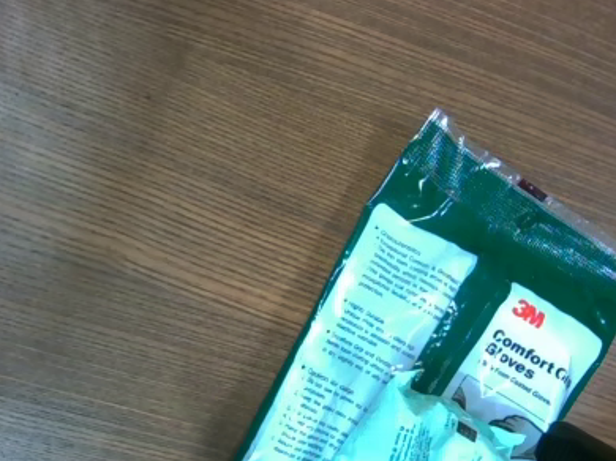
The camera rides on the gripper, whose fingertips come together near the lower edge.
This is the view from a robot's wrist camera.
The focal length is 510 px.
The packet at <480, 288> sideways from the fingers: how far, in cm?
right by 9.5

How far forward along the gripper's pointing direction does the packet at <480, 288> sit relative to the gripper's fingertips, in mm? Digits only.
132

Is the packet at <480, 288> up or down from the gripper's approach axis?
down

